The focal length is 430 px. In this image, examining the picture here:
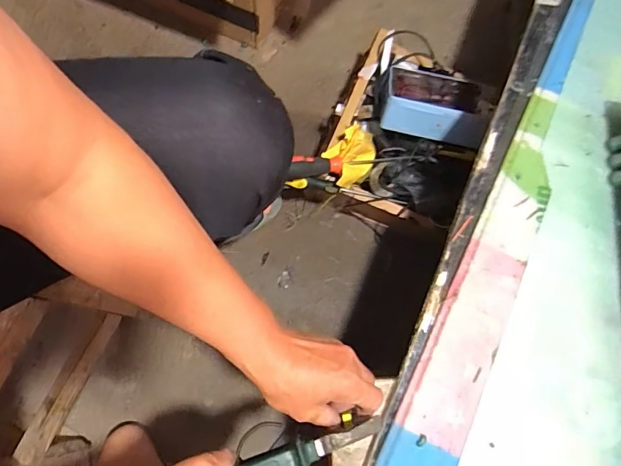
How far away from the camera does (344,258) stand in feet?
2.460

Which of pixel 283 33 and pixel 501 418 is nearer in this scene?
pixel 501 418

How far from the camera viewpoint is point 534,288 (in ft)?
1.454

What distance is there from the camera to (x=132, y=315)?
1.903 feet

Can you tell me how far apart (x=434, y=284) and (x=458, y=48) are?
58.7cm

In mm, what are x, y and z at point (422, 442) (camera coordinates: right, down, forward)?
(104, 196, 402)

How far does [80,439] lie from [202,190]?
51.7cm

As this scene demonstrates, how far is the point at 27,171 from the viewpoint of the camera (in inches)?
8.80

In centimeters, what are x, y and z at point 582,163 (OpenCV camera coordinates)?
(30.1, -7.7, 47.8)

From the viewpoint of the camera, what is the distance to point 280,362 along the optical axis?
353 millimetres

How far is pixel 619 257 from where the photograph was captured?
0.451 m

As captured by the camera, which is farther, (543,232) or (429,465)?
(543,232)

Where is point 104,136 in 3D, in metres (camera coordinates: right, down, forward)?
(-0.128, -0.060, 0.268)

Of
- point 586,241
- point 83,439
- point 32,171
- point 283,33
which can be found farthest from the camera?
point 283,33

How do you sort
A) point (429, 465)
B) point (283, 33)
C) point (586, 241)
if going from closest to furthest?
point (429, 465) < point (586, 241) < point (283, 33)

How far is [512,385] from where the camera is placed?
42.3 centimetres

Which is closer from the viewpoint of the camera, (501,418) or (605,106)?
(501,418)

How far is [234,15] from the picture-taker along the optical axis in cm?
74.6

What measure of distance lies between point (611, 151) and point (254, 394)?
58.9cm

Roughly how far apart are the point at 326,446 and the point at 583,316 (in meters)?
0.289

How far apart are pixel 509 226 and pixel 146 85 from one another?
1.238ft

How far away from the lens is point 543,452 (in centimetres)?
40.9

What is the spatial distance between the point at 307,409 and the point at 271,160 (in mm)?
206
